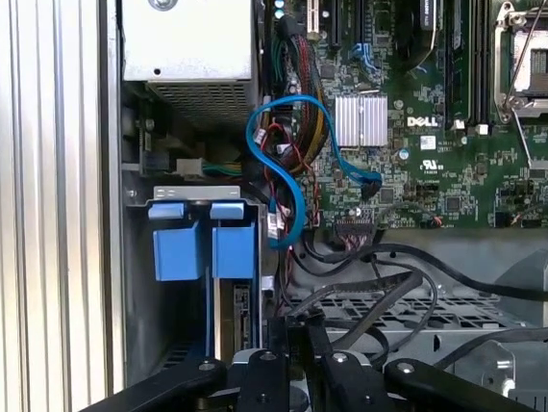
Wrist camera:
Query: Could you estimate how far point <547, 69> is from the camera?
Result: 33.6 cm from the camera.
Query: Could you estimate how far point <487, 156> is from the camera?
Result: 33.6 cm from the camera.
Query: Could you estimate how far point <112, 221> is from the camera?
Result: 18.1 cm from the camera.
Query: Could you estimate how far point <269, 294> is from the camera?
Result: 24.7 cm from the camera.
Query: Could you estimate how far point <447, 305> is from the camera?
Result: 31.6 cm from the camera.
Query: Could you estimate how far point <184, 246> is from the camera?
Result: 19.3 cm from the camera.
